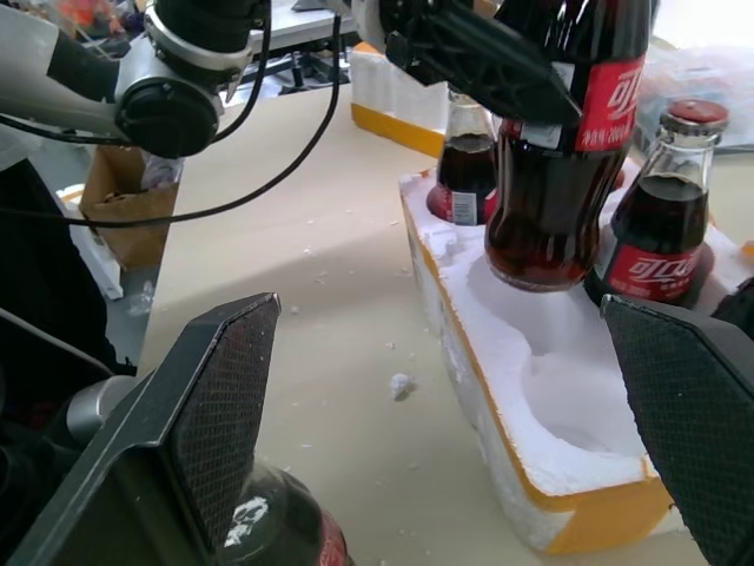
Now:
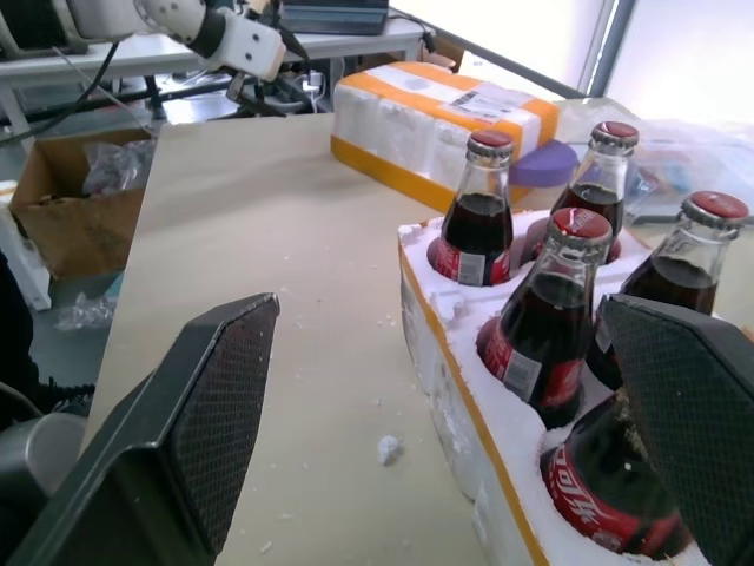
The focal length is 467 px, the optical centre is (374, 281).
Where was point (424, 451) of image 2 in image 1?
[435, 387]
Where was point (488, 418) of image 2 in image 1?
[472, 340]
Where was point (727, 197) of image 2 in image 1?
[707, 103]
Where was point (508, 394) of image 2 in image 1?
[494, 319]
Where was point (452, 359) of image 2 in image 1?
[445, 292]
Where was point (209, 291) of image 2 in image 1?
[239, 257]
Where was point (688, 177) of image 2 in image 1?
[727, 104]
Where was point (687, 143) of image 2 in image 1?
[727, 68]
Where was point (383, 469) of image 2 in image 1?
[395, 404]
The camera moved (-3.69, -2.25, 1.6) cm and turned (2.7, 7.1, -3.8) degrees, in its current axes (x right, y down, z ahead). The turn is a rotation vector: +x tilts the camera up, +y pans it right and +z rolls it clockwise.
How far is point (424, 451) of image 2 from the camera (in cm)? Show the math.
In image 1: (435, 387)
Lens distortion: small
With the camera's turn undone = (435, 387) rotated by (-2.7, -7.1, 3.8) degrees = (369, 411)
Disparity in x = 369 − 424 = -55 px
Pixels from centre = 369 − 374 = -5 px
Depth = (focal length × move right − pixels from centre × move ahead) / disparity = (467 × (-3.69) − (-5) × 1.6) / (-55) = (-1723.23 − (-8)) / (-55) = -1715.23 / (-55) = 31.2 cm
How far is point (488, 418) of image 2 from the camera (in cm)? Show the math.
In image 1: (472, 340)
Lens distortion: small
With the camera's turn undone = (472, 340) rotated by (-2.7, -7.1, 3.8) degrees = (409, 366)
Disparity in x = 409 − 488 = -79 px
Pixels from centre = 409 − 374 = 35 px
Depth = (focal length × move right − pixels from centre × move ahead) / disparity = (467 × (-3.69) − 35 × 1.6) / (-79) = (-1723.23 − 56) / (-79) = -1779.23 / (-79) = 22.5 cm
